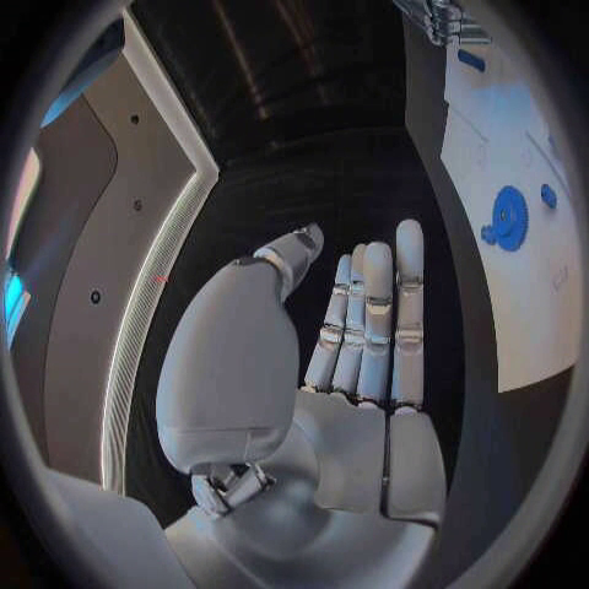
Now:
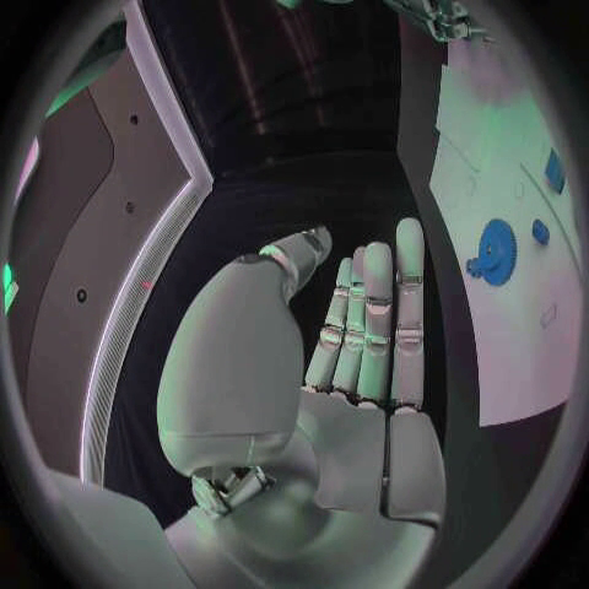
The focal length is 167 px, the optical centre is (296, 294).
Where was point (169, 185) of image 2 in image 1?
[175, 180]
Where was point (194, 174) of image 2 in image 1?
[199, 166]
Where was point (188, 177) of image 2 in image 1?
[193, 169]
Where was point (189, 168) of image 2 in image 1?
[194, 160]
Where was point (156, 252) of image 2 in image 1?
[166, 246]
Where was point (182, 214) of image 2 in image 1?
[189, 206]
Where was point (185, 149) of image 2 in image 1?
[189, 142]
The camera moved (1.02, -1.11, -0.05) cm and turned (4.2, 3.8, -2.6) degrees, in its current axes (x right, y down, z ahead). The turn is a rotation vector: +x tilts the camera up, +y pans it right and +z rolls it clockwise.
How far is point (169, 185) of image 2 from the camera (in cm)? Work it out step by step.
In image 1: (175, 180)
Lens distortion: too large to triangulate
Depth by eye: about 110.4 cm
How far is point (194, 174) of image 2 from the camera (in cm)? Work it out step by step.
In image 1: (199, 166)
Lens distortion: too large to triangulate
Depth by eye: about 126.3 cm
